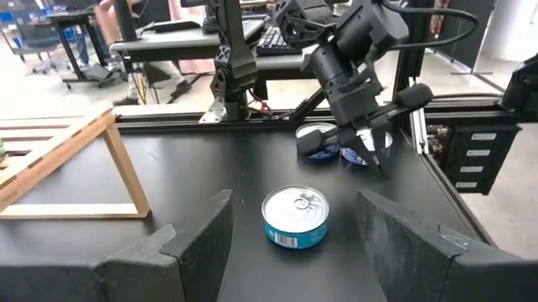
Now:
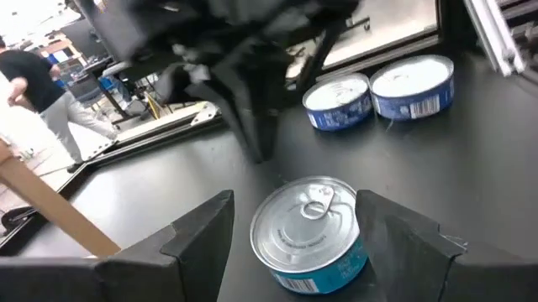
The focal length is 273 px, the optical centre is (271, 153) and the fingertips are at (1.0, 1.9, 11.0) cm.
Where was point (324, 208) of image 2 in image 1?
[306, 203]
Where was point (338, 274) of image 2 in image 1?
[309, 238]
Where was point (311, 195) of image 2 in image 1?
[300, 195]
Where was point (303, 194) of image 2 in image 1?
[294, 193]
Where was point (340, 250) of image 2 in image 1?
[314, 226]
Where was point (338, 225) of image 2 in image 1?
[314, 214]
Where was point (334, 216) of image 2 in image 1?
[312, 209]
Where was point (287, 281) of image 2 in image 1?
[280, 237]
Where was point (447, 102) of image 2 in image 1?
[384, 161]
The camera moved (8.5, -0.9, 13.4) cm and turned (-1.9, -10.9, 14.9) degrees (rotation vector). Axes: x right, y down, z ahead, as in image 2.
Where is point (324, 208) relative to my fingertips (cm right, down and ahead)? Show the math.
Match in image 1: (306, 203)
Lens distortion: small
Without the rotation = (306, 203) rotated by (1.9, 10.9, -14.9) degrees = (371, 178)
Parallax in x = 371 - 324 = 47 px
Pixels from centre = 371 - 271 = 100 px
Depth = (focal length * move right - pixels from centre * move ahead) / parallax = (273 * 8.5 - 100 * 13.4) / 47 = (2320.5 - 1340) / 47 = 980.5 / 47 = 20.9 cm
Right of the camera = (x - centre x) * depth / focal length = (324 - 271) * 20.9 / 273 = 4.1 cm
Down from the camera = (y - centre y) * depth / focal length = (208 - 153) * 20.9 / 273 = 4.2 cm
Offset = (right, down, depth) - fingertips = (4.1, 4.2, 20.9) - (1.0, 1.9, 11.0) = (3.1, 2.3, 9.9) cm
Between the fingers? no
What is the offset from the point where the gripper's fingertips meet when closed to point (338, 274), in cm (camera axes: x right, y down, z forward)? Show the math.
Match in image 1: (309, 238)
Lens distortion: small
Without the rotation = (309, 238) rotated by (1.9, 10.9, -14.9) degrees = (384, 212)
Parallax in y = 212 - 274 = -62 px
Pixels from centre = 212 - 153 = 59 px
Depth = (focal length * move down - pixels from centre * move ahead) / parallax = (273 * (-0.9) - 59 * 13.4) / (-62) = (-245.7 - 790.6) / (-62) = -1036.3 / (-62) = 16.7 cm
Right of the camera = (x - centre x) * depth / focal length = (338 - 271) * 16.7 / 273 = 4.1 cm
Down from the camera = (y - centre y) * depth / focal length = (274 - 153) * 16.7 / 273 = 7.4 cm
Offset = (right, down, depth) - fingertips = (4.1, 7.4, 16.7) - (1.0, 1.9, 11.0) = (3.1, 5.5, 5.7) cm
Between the fingers? no
